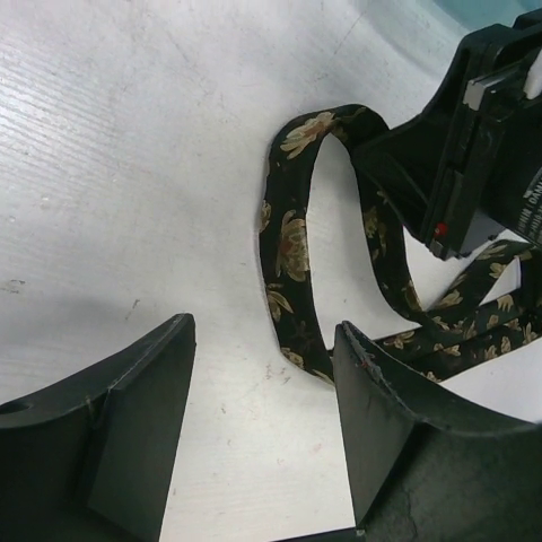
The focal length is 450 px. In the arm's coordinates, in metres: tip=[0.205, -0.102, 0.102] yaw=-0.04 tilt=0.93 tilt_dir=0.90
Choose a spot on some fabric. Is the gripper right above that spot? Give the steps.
Fabric: at (459, 333)
Going straight down, the gripper lands at: (157, 284)
Gap right in the image ≈ 0.267 m
Gap up in the image ≈ -0.074 m
Image right, in the arm's axes = (cos(yaw), sin(yaw)) = (cos(-0.04), sin(-0.04)) = (0.999, -0.040)
Image up, in the arm's axes = (-sin(yaw), cos(yaw)) = (0.040, 0.999)
Move = gap right * image right + gap up * image up = 0.267 * (0.999, -0.040) + (-0.074) * (0.040, 0.999) = (0.264, -0.085) m
New position = tip + move = (0.205, -0.102) + (0.264, -0.085) = (0.469, -0.187) m
Distance to move = sqrt(0.264^2 + (-0.085)^2) = 0.277 m
Lined up (within 0.02 m)? 0.277 >= 0.02, so no
